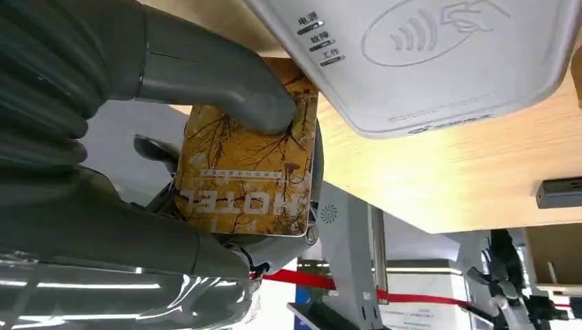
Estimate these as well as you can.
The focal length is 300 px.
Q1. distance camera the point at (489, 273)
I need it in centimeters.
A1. 153.0 centimeters.

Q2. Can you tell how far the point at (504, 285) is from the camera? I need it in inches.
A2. 57.2 inches or so.

